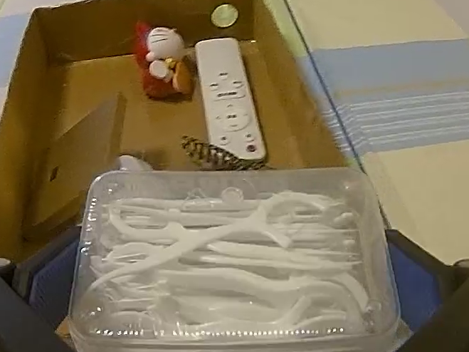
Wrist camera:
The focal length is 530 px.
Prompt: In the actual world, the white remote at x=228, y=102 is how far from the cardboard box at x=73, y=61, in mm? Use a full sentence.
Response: A string stretched from the white remote at x=228, y=102 to the cardboard box at x=73, y=61 would measure 175 millimeters.

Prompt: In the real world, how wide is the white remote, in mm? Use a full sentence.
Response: The real width of the white remote is roughly 40 millimeters.

